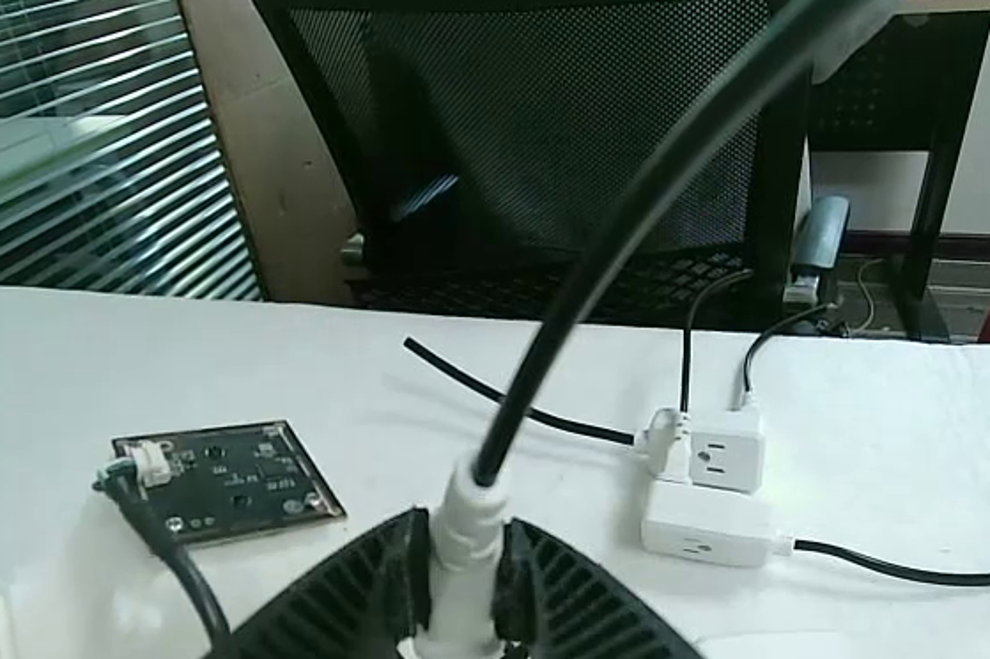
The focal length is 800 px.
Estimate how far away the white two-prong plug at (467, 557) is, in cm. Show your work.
Physical size ≈ 1.1 cm
Edge pixels: (430, 555), (497, 559)
Apparent size = √((497 − 430)² + (559 − 555)²) = 67 px
Depth = focal length × physical size / apparent size = 800 × 1.1 / 67 = 13.1 cm
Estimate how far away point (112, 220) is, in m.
1.03
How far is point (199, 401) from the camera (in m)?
0.45
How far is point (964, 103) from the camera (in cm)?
164.4
